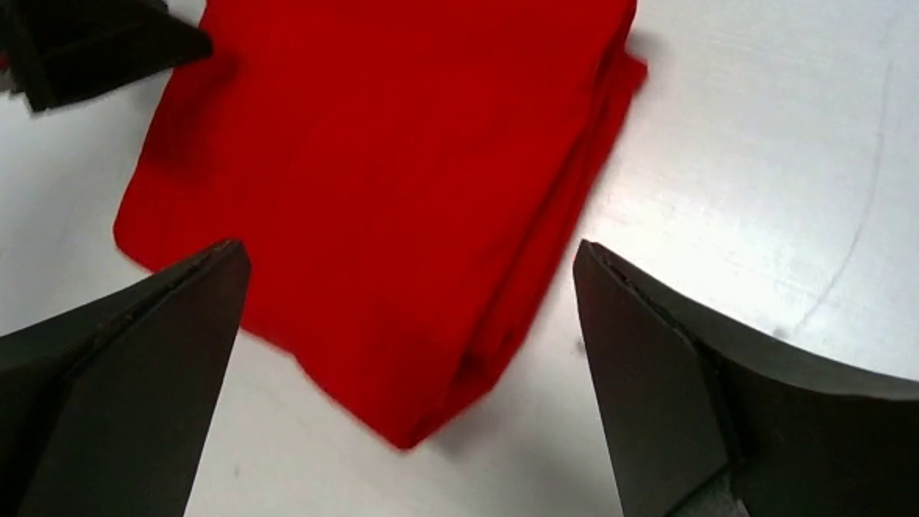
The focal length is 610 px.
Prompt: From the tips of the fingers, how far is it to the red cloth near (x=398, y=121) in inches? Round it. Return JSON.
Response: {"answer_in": 6}

